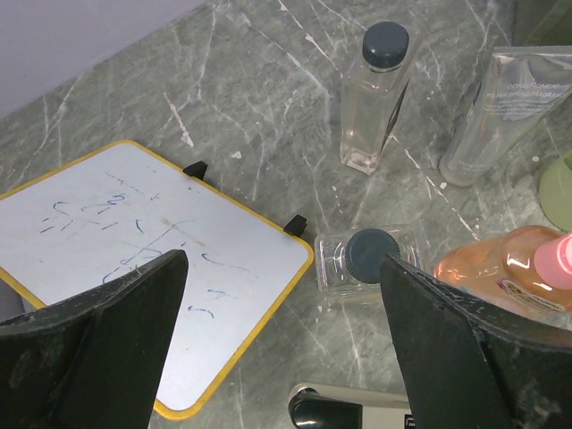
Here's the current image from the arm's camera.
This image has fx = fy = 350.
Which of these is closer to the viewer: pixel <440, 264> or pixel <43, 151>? Pixel <440, 264>.
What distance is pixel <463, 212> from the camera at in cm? Roughly 40.2 cm.
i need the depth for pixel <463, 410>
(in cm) Roughly 7.9 cm.
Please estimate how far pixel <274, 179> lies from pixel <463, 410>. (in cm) Roughly 38.2 cm.
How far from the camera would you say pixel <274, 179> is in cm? Roughly 44.5 cm.
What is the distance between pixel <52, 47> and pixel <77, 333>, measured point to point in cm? Roughly 57.6 cm.
